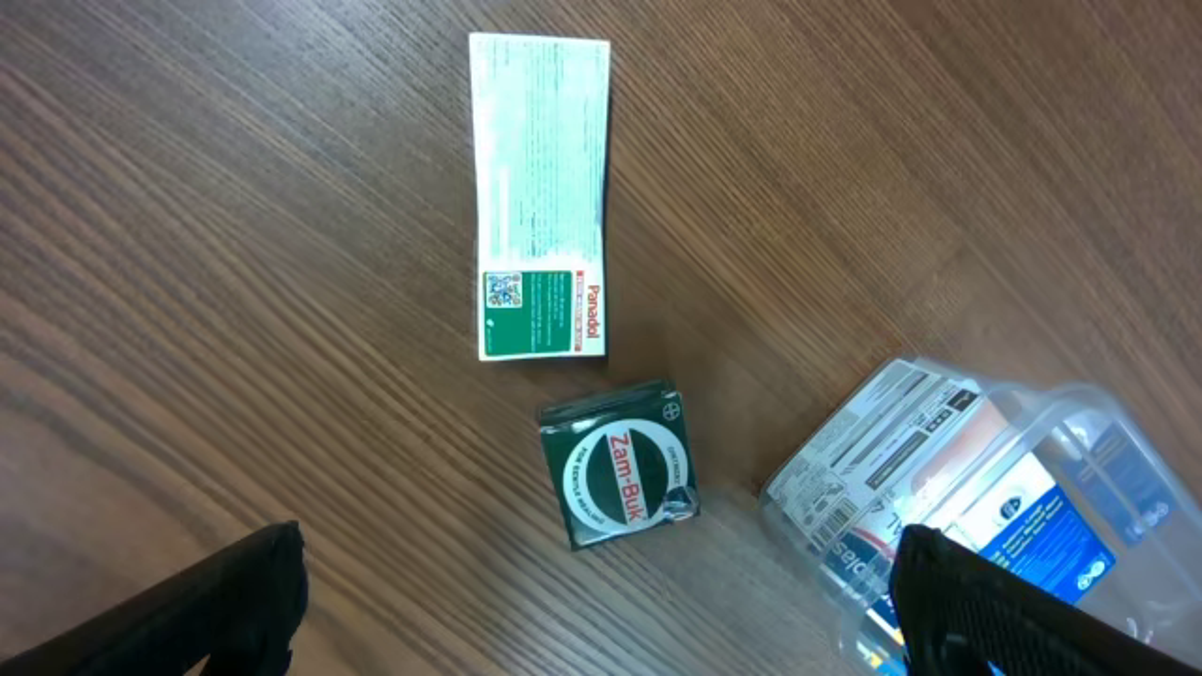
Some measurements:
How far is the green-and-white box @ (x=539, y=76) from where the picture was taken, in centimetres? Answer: Its depth is about 21.9 cm.
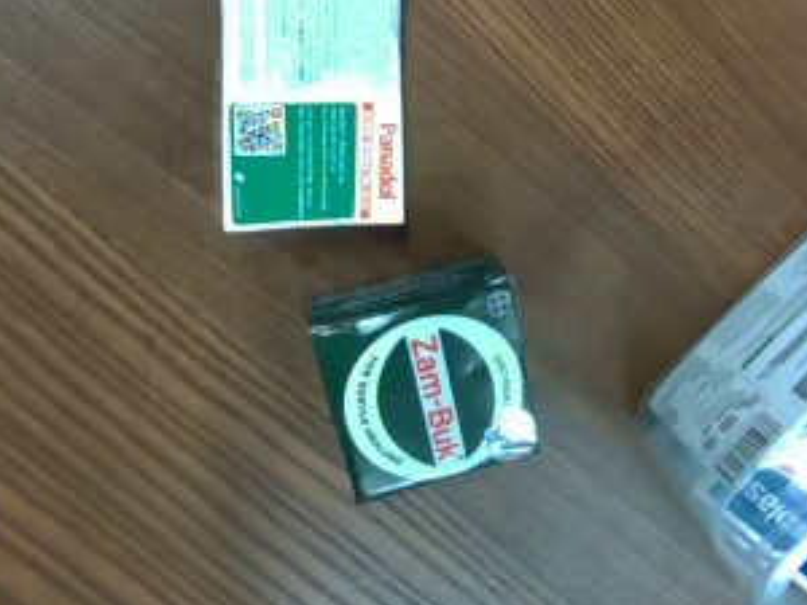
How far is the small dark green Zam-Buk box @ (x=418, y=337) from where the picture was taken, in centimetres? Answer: Its depth is about 25.7 cm.
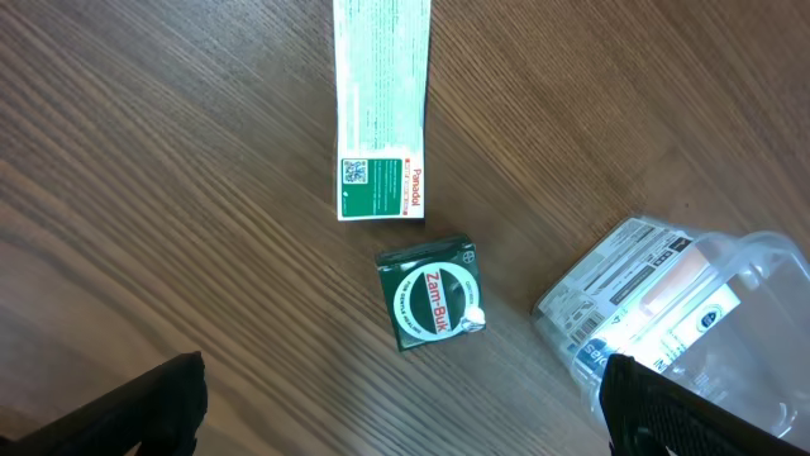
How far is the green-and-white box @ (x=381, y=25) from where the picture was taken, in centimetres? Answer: Its depth is about 21.2 cm.
